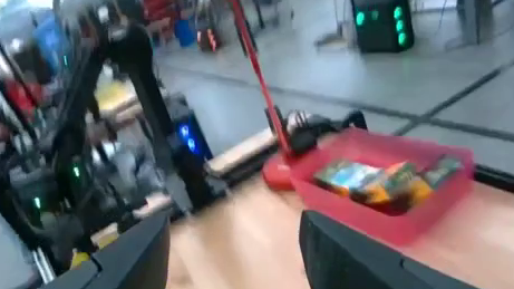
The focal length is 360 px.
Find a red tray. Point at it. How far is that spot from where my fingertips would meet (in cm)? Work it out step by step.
Where the fingertips would meet: pixel (239, 226), depth ≈ 10.9 cm
Red tray: pixel (368, 148), depth ≈ 72.8 cm
Ahead = object depth - fingertip depth = 72.8 - 10.9 = 61.9 cm
Right of the fingertips ≈ 32.1 cm
Down from the fingertips ≈ -5.1 cm
Straight-line distance = √(ahead² + right² + down²) = √(61.9² + 32.1² + (-5.1)²) = 69.9 cm
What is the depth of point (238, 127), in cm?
342.1
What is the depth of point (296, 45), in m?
5.085
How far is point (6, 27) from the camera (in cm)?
448.1
